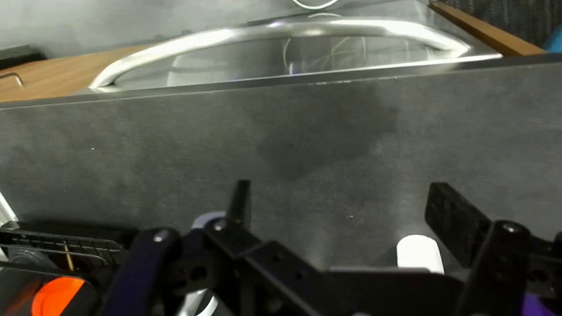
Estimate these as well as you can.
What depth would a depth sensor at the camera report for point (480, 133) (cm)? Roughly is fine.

34

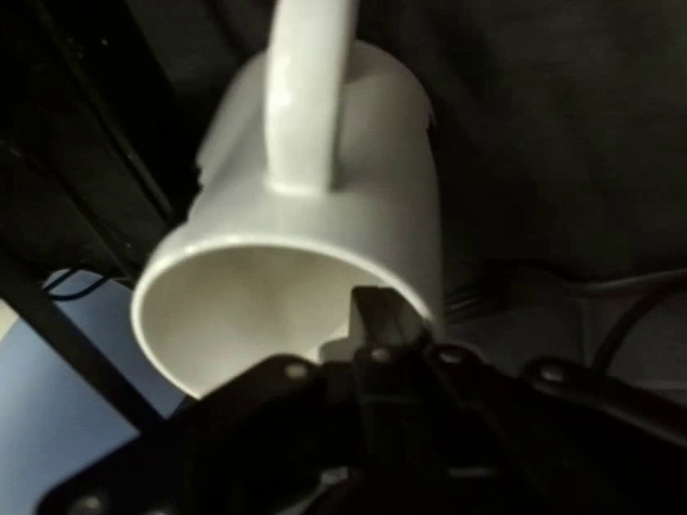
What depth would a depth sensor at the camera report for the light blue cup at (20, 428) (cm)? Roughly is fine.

23

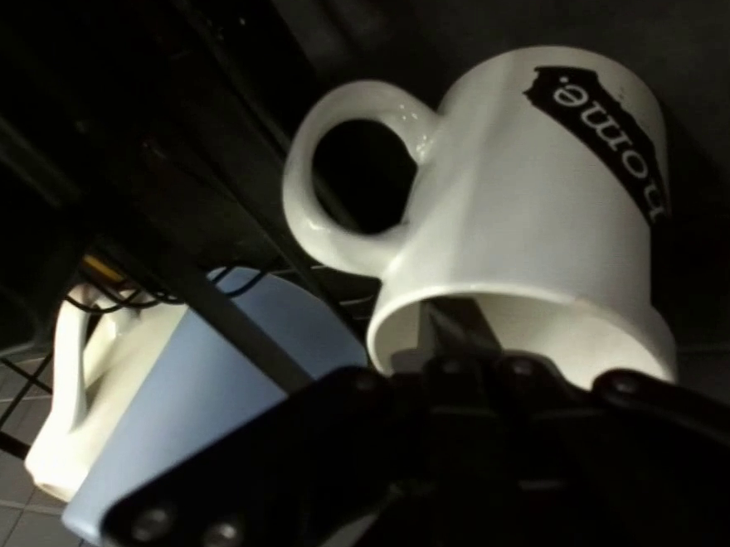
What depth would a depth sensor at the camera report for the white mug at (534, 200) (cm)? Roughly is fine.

17

